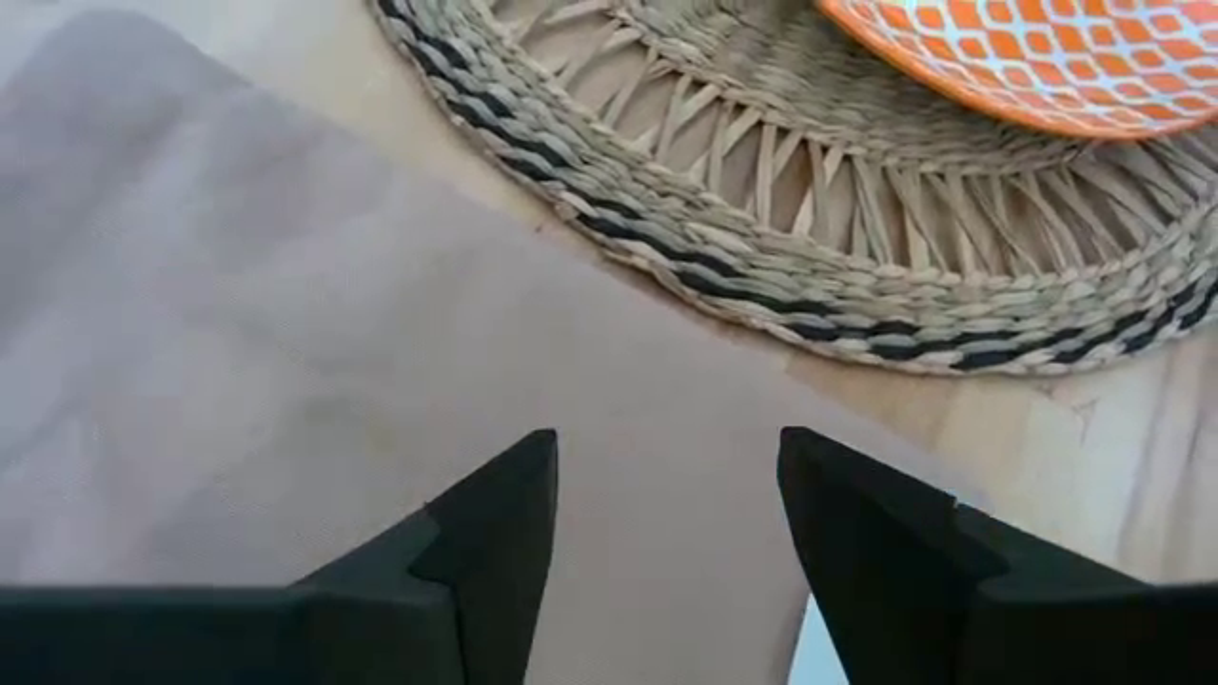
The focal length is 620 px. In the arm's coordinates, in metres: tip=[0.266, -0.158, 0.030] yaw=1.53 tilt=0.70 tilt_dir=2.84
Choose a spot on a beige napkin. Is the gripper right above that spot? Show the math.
Beige napkin: at (286, 381)
Going straight down, the gripper lands at: (627, 477)
Offset right in the image ≈ -0.075 m
Offset up in the image ≈ 0.018 m
Image right, in the arm's axes = (cos(yaw), sin(yaw)) = (cos(1.53), sin(1.53)) = (0.041, 0.999)
Image up, in the arm's axes = (-sin(yaw), cos(yaw)) = (-0.999, 0.041)
Move = offset right * image right + offset up * image up = -0.075 * (0.041, 0.999) + 0.018 * (-0.999, 0.041) = (-0.021, -0.074) m
New position = tip + move = (0.266, -0.158) + (-0.021, -0.074) = (0.245, -0.232) m
Distance to move = sqrt((-0.021)^2 + (-0.074)^2) = 0.077 m
Lined up (within 0.02 m)? 0.077 >= 0.02, so no
